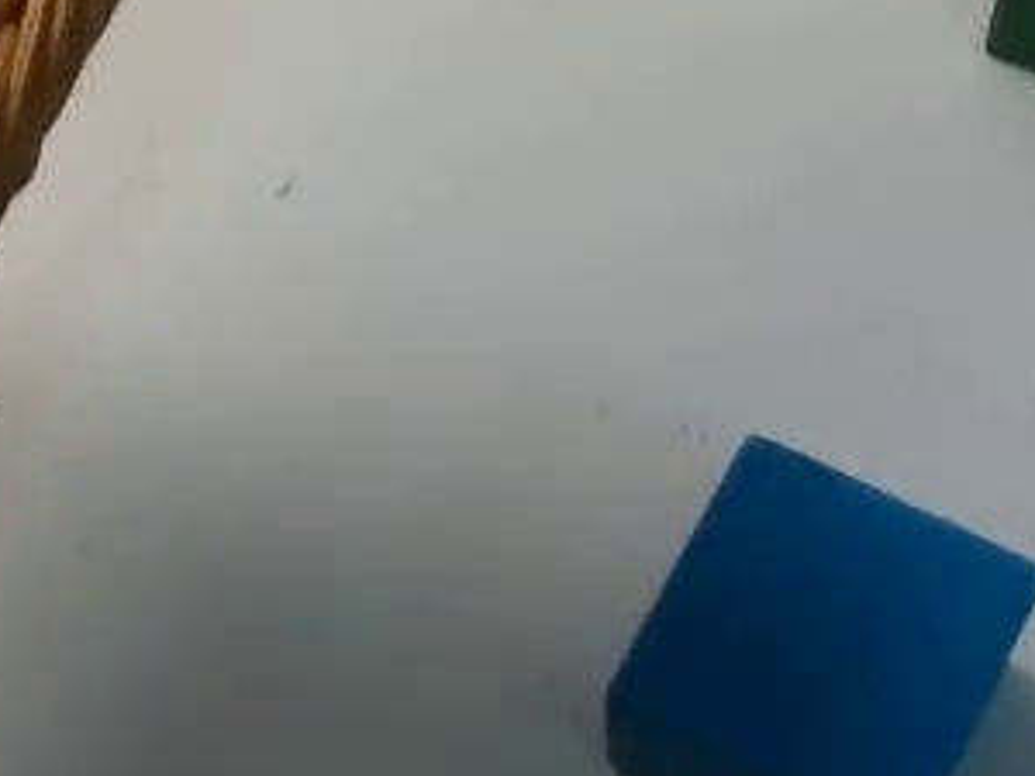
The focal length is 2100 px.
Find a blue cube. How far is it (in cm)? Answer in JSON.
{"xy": [805, 681], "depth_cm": 31.7}
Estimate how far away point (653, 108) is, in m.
0.41
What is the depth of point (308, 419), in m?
0.40
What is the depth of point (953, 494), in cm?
37.6
